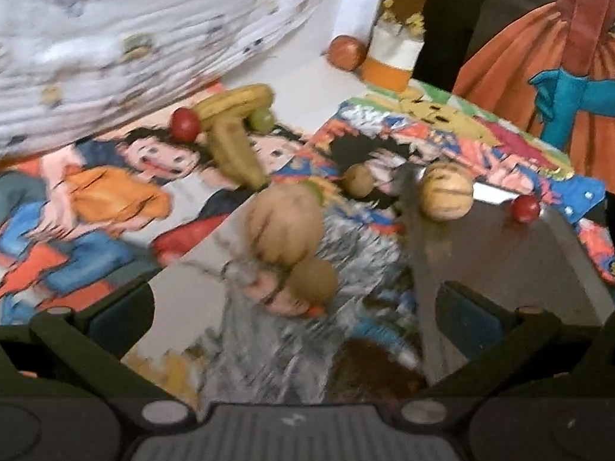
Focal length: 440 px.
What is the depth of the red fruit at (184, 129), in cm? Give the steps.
Actual size ≈ 3.3 cm
Opposite edges: (181, 107), (187, 143)
Size in the image = √((187 − 181)² + (143 − 107)²) = 36 px
Distance from the camera = focal length × actual size ÷ size in the image = 440 × 3.3 ÷ 36 = 40.3 cm
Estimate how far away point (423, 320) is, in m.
0.243
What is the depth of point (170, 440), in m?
0.052
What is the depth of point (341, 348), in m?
0.222
